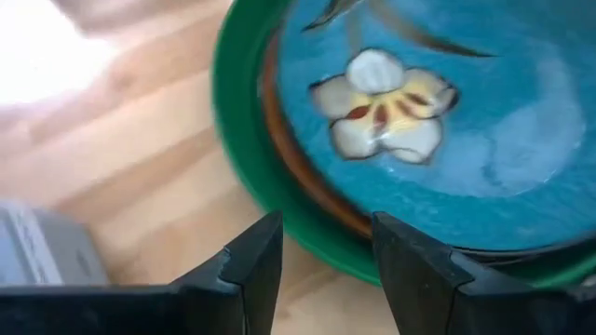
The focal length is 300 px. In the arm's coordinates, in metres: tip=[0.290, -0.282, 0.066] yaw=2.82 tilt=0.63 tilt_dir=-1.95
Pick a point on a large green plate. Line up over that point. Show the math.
Large green plate: pixel (313, 227)
Going straight down, the gripper lands at: (319, 231)
Gap right in the image ≈ -0.003 m
Gap up in the image ≈ 0.002 m
Image right, in the arm's axes = (cos(yaw), sin(yaw)) = (cos(2.82), sin(2.82)) = (-0.949, 0.316)
Image up, in the arm's axes = (-sin(yaw), cos(yaw)) = (-0.316, -0.949)
Move = gap right · image right + gap up · image up = -0.003 · (-0.949, 0.316) + 0.002 · (-0.316, -0.949) = (0.002, -0.003) m
New position = tip + move = (0.290, -0.282) + (0.002, -0.003) = (0.292, -0.285) m
Distance to move = √(0.002² + (-0.003)²) = 0.004 m
Already lined up (within 0.02 m)? 0.004 < 0.02, so yes
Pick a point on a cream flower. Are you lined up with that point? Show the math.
Cream flower: pixel (384, 101)
Going straight down, the gripper lands at: (319, 231)
Gap right in the image ≈ 0.040 m
Gap up in the image ≈ 0.077 m
Image right, in the arm's axes = (cos(yaw), sin(yaw)) = (cos(2.82), sin(2.82)) = (-0.949, 0.316)
Image up, in the arm's axes = (-sin(yaw), cos(yaw)) = (-0.316, -0.949)
Move = gap right · image right + gap up · image up = 0.040 · (-0.949, 0.316) + 0.077 · (-0.316, -0.949) = (-0.062, -0.060) m
New position = tip + move = (0.290, -0.282) + (-0.062, -0.060) = (0.228, -0.342) m
Distance to move = √((-0.062)² + (-0.060)²) = 0.086 m
Lined up (within 0.02 m)? 0.086 ≥ 0.02, so no
